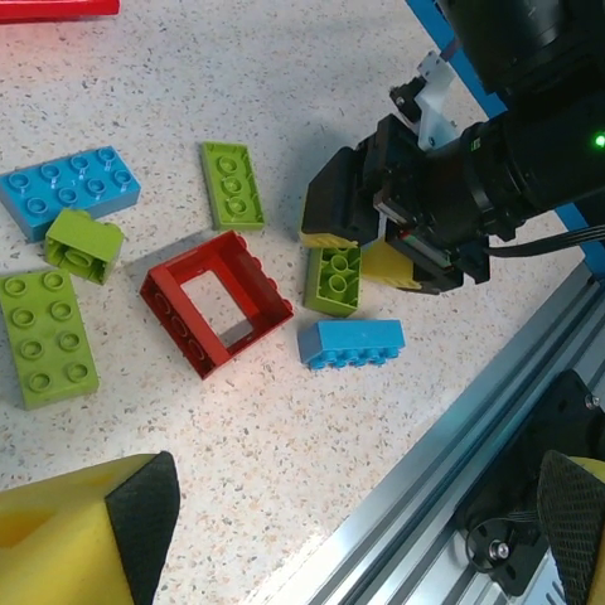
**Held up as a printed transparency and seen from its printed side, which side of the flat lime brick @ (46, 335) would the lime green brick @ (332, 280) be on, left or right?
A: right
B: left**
A

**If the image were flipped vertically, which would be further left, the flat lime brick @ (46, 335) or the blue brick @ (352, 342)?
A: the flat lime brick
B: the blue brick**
A

